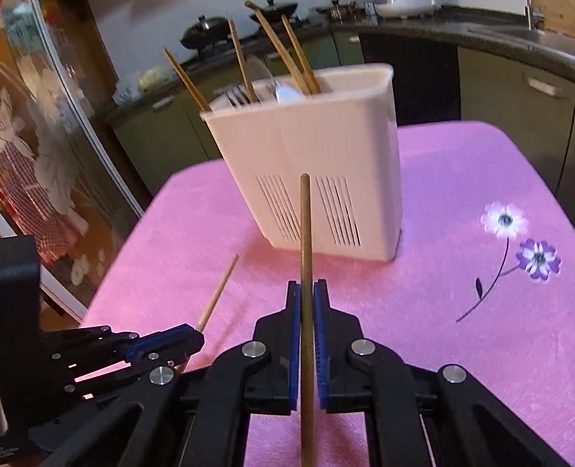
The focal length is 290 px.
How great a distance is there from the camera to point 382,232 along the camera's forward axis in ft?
0.750

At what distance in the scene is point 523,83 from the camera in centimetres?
47.5

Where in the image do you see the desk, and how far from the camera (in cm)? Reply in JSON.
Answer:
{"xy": [511, 359], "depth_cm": 15.4}

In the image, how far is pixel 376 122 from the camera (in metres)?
0.161

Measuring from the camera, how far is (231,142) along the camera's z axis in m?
0.217

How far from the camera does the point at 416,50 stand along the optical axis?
31.90 inches

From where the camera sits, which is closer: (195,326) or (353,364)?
(353,364)

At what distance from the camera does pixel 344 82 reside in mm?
202

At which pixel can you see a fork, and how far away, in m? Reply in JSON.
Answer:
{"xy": [237, 97], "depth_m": 0.240}

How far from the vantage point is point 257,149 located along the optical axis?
21.4cm

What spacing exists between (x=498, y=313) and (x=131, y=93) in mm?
1796

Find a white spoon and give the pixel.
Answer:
(287, 93)

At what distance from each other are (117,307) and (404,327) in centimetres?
32.6

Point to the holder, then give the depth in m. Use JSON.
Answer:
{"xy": [318, 174], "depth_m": 0.208}

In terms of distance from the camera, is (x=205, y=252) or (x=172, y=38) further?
(x=172, y=38)

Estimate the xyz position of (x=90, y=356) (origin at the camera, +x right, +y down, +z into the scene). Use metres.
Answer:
(-0.136, 0.085, 0.156)

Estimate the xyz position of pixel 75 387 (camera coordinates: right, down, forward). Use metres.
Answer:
(-0.118, 0.086, 0.114)

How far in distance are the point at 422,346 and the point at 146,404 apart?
19.5 cm

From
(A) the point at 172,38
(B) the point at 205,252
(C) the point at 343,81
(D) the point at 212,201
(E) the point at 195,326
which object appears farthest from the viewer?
(A) the point at 172,38

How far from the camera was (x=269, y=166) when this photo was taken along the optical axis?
22.3 cm

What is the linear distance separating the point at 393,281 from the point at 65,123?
1.284m
